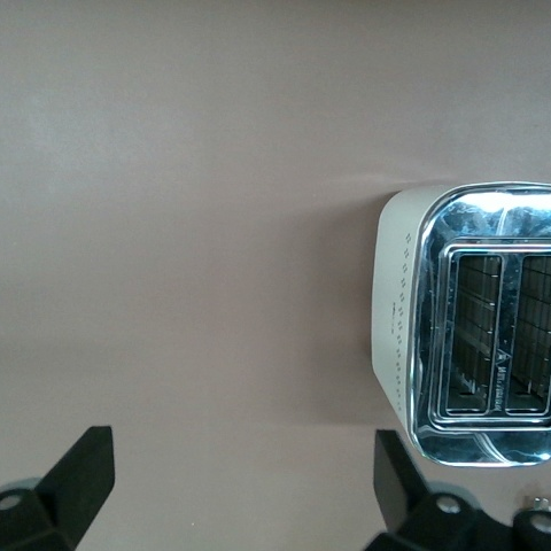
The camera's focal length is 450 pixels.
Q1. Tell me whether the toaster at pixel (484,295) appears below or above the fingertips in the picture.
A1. above

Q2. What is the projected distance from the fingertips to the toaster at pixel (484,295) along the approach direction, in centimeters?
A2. 22.1

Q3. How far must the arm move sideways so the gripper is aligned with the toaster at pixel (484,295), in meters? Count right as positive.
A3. 0.193

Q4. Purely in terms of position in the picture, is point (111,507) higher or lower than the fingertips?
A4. lower

